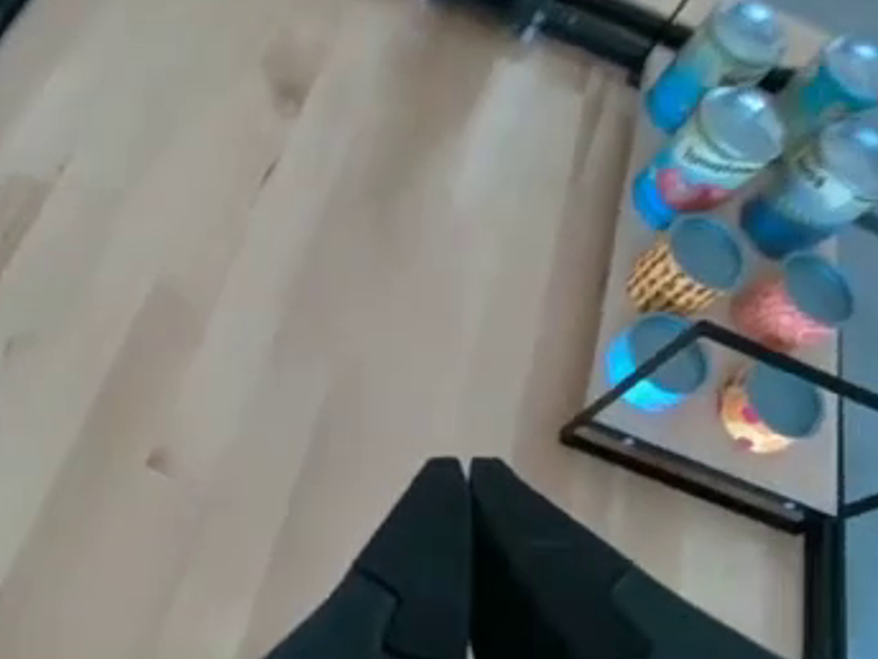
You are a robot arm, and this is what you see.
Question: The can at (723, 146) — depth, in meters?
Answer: 0.589 m, roughly.

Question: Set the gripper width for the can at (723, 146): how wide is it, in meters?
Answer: That'd be about 0.060 m.

